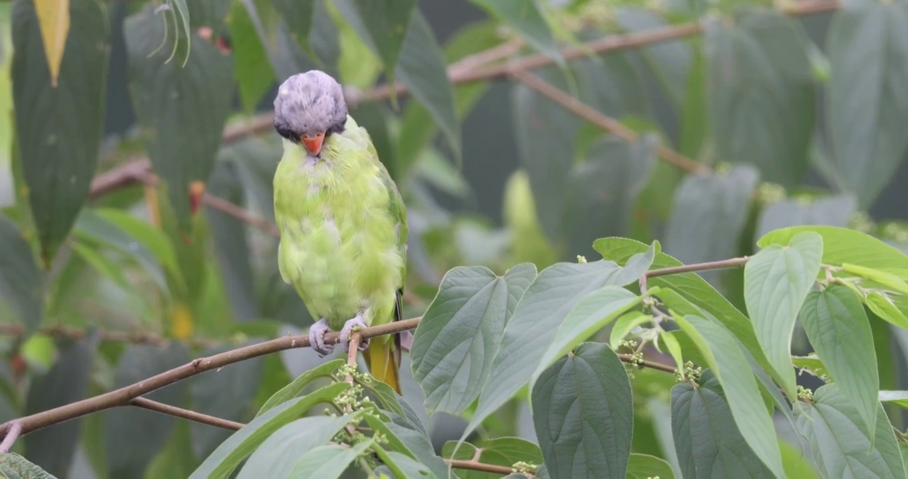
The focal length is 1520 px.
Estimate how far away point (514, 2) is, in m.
0.922
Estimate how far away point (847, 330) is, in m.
0.636
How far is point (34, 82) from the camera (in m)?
0.866
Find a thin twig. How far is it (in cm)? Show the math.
Pixel: (185, 414)
Edges: (130, 401), (241, 427)
Size in the image = sqrt((241 - 130)^2 + (427 - 401)^2) = 114 px
Actual size: about 5.4 cm
Distance from the camera = focal length * actual size / size in the image = 1520 * 5.4 / 114 = 72.0 cm
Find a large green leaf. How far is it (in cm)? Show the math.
Pixel: (178, 104)
Edges: (149, 6), (187, 227)
Size in the image = sqrt((187 - 149)^2 + (227 - 6)^2) = 224 px
Actual size: about 13.3 cm
Distance from the camera = focal length * actual size / size in the image = 1520 * 13.3 / 224 = 90.2 cm
